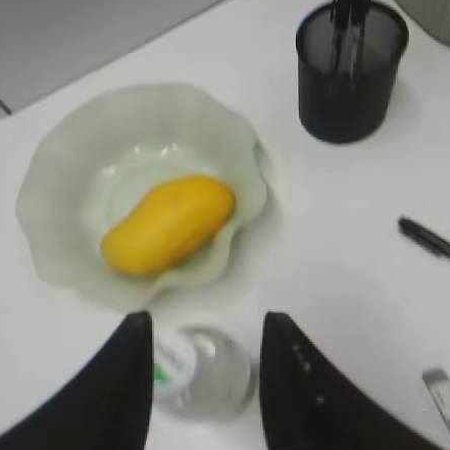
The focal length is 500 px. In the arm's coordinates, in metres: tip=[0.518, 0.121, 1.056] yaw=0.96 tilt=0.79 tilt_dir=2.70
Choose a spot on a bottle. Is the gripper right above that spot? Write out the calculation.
Bottle: pixel (204, 369)
Where the gripper would land: (259, 406)
Offset right in the image ≈ -0.019 m
Offset up in the image ≈ 0.009 m
Image right, in the arm's axes = (cos(yaw), sin(yaw)) = (cos(0.96), sin(0.96)) = (0.574, 0.819)
Image up, in the arm's axes = (-sin(yaw), cos(yaw)) = (-0.819, 0.574)
Move = offset right × image right + offset up × image up = -0.019 × (0.574, 0.819) + 0.009 × (-0.819, 0.574) = (-0.018, -0.010) m
New position = tip + move = (0.518, 0.121) + (-0.018, -0.010) = (0.500, 0.111) m
Length of the move = √((-0.018)² + (-0.010)²) = 0.021 m
Lined up (within 0.02 m)? 0.021 ≥ 0.02, so no
